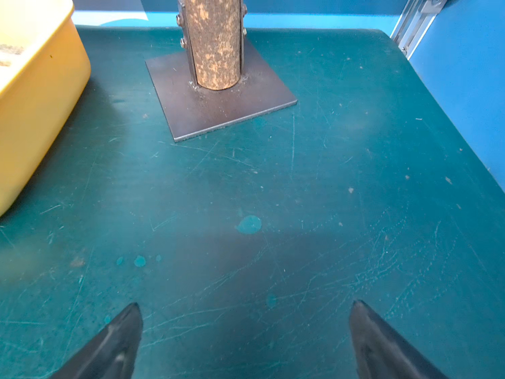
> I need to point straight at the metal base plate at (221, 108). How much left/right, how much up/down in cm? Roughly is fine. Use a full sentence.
Along its own axes, the gripper should go toward the metal base plate at (221, 108) by 3 cm left and 5 cm up.
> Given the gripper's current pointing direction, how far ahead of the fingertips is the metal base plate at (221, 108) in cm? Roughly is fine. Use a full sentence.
In the pointing direction, the distance still to close between the jaws and the metal base plate at (221, 108) is 21 cm.
